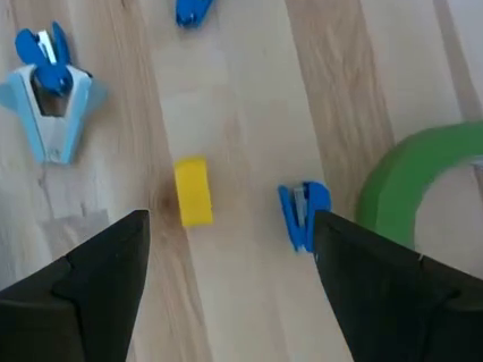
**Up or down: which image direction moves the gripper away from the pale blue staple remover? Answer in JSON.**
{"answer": "down"}

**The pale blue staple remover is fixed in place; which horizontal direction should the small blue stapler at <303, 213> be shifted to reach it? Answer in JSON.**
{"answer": "left"}

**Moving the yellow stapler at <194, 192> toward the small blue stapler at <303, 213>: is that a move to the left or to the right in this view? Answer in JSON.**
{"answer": "right"}

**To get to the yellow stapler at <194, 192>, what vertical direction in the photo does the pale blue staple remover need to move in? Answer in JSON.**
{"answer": "down"}

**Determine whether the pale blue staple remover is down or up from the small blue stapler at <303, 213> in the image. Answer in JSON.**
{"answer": "up"}

